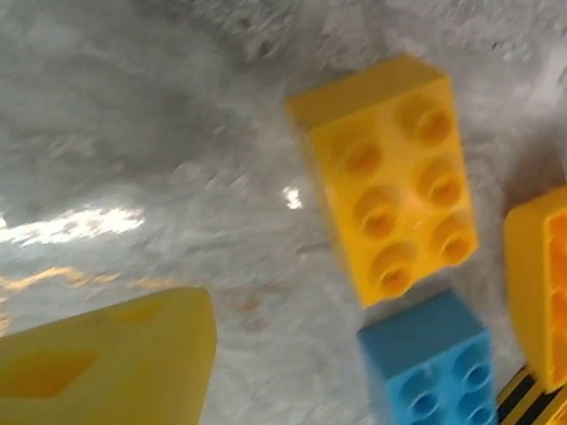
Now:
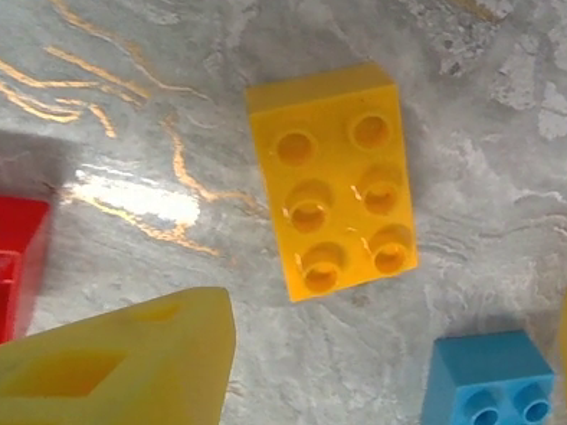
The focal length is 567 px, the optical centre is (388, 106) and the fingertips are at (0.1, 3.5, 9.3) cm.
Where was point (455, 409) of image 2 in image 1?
[392, 403]
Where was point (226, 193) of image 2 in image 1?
[38, 275]
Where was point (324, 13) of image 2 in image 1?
[68, 35]
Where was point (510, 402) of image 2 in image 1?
[449, 375]
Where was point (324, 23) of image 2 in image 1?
[73, 47]
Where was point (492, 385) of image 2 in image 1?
[426, 364]
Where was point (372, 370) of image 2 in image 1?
[299, 385]
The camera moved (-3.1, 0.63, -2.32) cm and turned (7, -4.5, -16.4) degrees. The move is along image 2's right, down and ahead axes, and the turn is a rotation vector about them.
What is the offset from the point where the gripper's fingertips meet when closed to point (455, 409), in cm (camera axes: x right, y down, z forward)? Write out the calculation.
Match in image 1: (392, 403)
Lens distortion: small
Corrected for the turn = (392, 403) rotated by (-7, 4.5, 16.4) degrees = (337, 490)
Shift in x = 337 − 455 = -118 px
Pixels from centre = 337 − 388 = -51 px
Depth = (focal length × move right − pixels from centre × move ahead) / shift = (567 × (-3.1) − (-51) × (-2.32)) / (-118) = (-1757.7 − 118.32) / (-118) = -1876.02 / (-118) = 15.9 cm
Right of the camera = (x − centre x) × depth / focal length = (455 − 388) × 15.9 / 567 = 1.9 cm
Down from the camera = (y − centre y) × depth / focal length = (409 − 106) × 15.9 / 567 = 8.5 cm
Offset = (right, down, depth) − fingertips = (1.9, 8.5, 15.9) − (0.1, 3.5, 9.3) = (1.8, 5.0, 6.6) cm
Would the fingertips close on that exact spot? no
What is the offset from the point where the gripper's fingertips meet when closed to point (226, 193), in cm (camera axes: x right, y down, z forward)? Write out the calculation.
Match in image 1: (38, 275)
Lens distortion: small
Corrected for the turn = (38, 275) rotated by (-7, 4.5, 16.4) degrees = (44, 242)
Shift in x = 44 − 226 = -182 px
Pixels from centre = 44 − 388 = -344 px
Depth = (focal length × move right − pixels from centre × move ahead) / shift = (567 × (-3.1) − (-344) × (-2.32)) / (-182) = (-1757.7 − 798.08) / (-182) = -2555.78 / (-182) = 14.0 cm
Right of the camera = (x − centre x) × depth / focal length = (226 − 388) × 14.0 / 567 = -4.0 cm
Down from the camera = (y − centre y) × depth / focal length = (193 − 106) × 14.0 / 567 = 2.1 cm
Offset = (right, down, depth) − fingertips = (-4.0, 2.1, 14.0) − (0.1, 3.5, 9.3) = (-4.1, -1.4, 4.7) cm
Would the fingertips close on that exact spot? no
